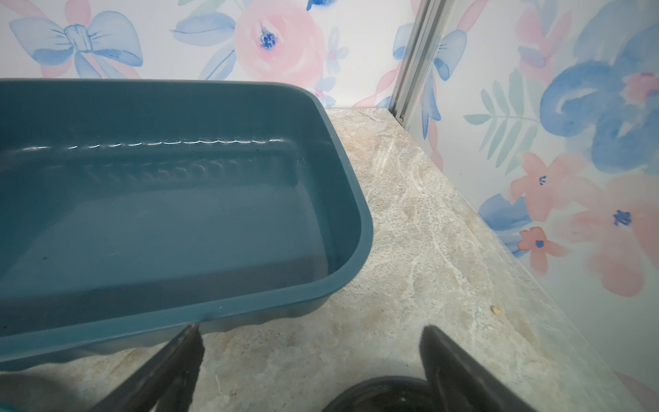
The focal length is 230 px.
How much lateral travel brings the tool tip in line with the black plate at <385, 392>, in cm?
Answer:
Estimate: 4.1 centimeters right.
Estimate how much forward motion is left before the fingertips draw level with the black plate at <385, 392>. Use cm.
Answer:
Estimated 1.5 centimeters.
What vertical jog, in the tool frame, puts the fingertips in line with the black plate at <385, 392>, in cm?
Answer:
Go 6.6 centimeters down.
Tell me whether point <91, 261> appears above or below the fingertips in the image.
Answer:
Point <91, 261> appears above the fingertips in the image.
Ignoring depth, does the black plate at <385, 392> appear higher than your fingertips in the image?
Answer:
No.
